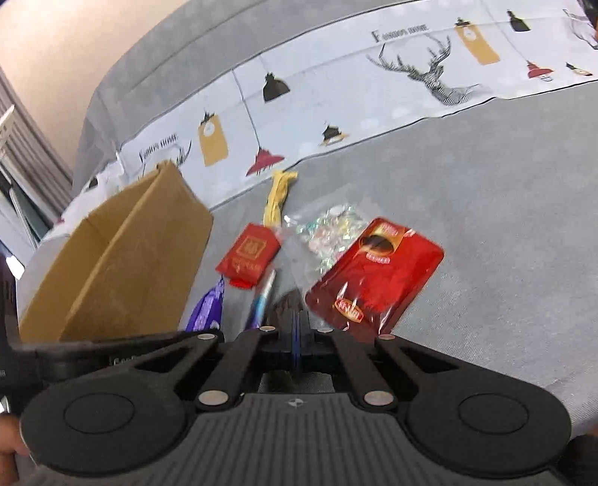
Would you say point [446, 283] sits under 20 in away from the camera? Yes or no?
yes

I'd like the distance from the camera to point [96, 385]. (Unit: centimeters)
roughly 5.0 cm

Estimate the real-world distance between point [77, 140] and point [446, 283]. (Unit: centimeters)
roughly 124.4 cm

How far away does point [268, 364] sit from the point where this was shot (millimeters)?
roughly 89 mm

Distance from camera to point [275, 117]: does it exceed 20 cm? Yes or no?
yes

